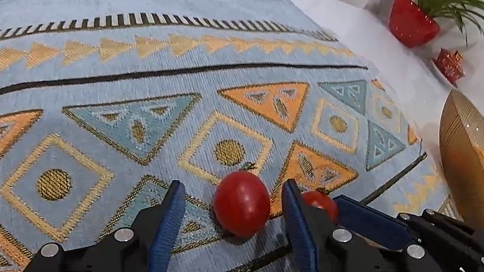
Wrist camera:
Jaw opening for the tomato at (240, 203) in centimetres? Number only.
2.8

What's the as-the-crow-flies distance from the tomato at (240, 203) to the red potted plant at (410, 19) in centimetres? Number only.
67.9

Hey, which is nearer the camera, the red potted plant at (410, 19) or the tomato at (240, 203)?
tomato

